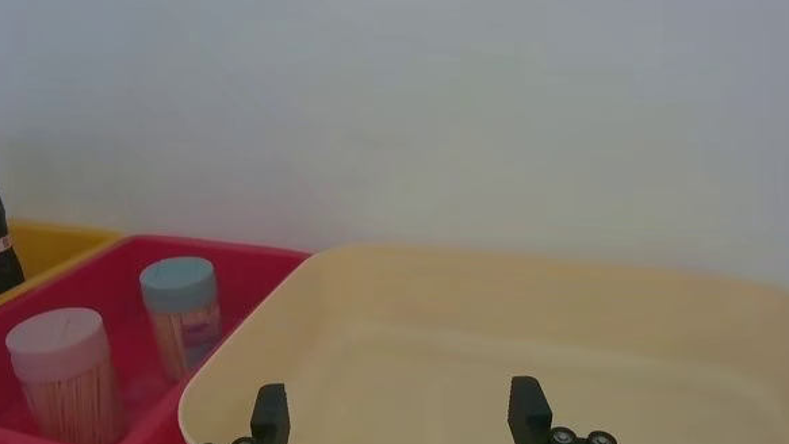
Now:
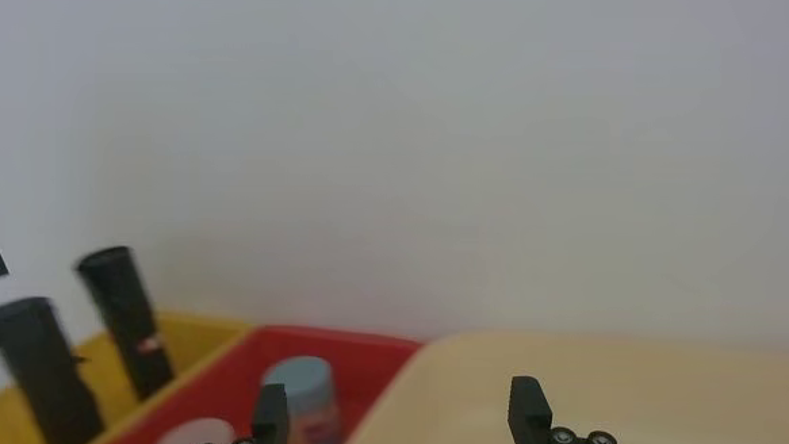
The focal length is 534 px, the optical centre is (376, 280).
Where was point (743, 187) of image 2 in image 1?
[613, 107]
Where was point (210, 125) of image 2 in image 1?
out of view
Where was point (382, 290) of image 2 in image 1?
[270, 199]
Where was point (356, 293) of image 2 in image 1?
[243, 202]
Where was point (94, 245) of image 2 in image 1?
out of view
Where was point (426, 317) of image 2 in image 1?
[315, 229]
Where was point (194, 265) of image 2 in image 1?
[54, 165]
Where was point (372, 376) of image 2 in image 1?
[256, 288]
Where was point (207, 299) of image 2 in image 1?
[69, 206]
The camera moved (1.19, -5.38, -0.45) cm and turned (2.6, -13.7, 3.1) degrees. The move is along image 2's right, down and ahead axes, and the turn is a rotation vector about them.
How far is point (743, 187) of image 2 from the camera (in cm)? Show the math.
Same point in image 1: (613, 107)
Lens distortion: small
Corrected for the turn = (613, 107) rotated by (-2.6, 13.7, -3.1) degrees = (771, 92)
Disparity in y = 92 - 187 = -95 px
Pixels from centre = 92 - 280 = -188 px
Depth = (focal length * move down - pixels from centre * move ahead) / disparity = (534 * (-5.38) - (-188) * (-0.45)) / (-95) = (-2872.92 - 84.6) / (-95) = -2957.52 / (-95) = 31.1 cm
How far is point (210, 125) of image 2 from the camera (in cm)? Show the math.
Same point in image 1: out of view, so can't triangulate
Estimated depth: about 46.4 cm
